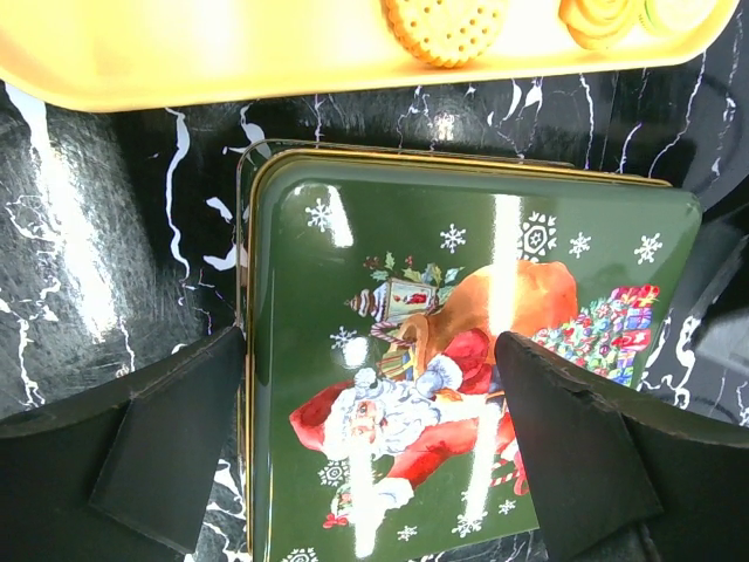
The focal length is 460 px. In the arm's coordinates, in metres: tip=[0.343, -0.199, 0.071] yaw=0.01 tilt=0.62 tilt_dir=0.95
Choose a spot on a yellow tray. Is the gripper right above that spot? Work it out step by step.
Yellow tray: at (91, 55)
Spot straight below the gripper: (370, 344)
Gap right in the picture: about -0.071 m
Gap up in the picture: about 0.087 m
Picture right, in the arm's axes = (cos(yaw), sin(yaw)) = (cos(0.01), sin(0.01)) = (1.000, 0.010)
Picture up, in the arm's axes = (-sin(yaw), cos(yaw)) = (-0.010, 1.000)
Move = gap right * picture right + gap up * picture up = -0.071 * (1.000, 0.010) + 0.087 * (-0.010, 1.000) = (-0.072, 0.086) m
Goal = tip + move = (0.343, -0.199) + (-0.072, 0.086) = (0.271, -0.113) m
Length of the move = sqrt((-0.072)^2 + 0.086^2) = 0.112 m
Lined up (within 0.02 m)? 0.112 >= 0.02, so no
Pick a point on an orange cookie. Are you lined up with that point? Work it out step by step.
Orange cookie: at (446, 34)
Spot straight below the gripper: (370, 344)
Gap right in the picture: about 0.047 m
Gap up in the picture: about 0.098 m
Picture right, in the arm's axes = (cos(yaw), sin(yaw)) = (cos(0.01), sin(0.01)) = (1.000, 0.010)
Picture up, in the arm's axes = (-sin(yaw), cos(yaw)) = (-0.010, 1.000)
Move = gap right * picture right + gap up * picture up = 0.047 * (1.000, 0.010) + 0.098 * (-0.010, 1.000) = (0.046, 0.098) m
Goal = tip + move = (0.343, -0.199) + (0.046, 0.098) = (0.389, -0.101) m
Length of the move = sqrt(0.046^2 + 0.098^2) = 0.108 m
Lined up (within 0.02 m)? 0.108 >= 0.02, so no
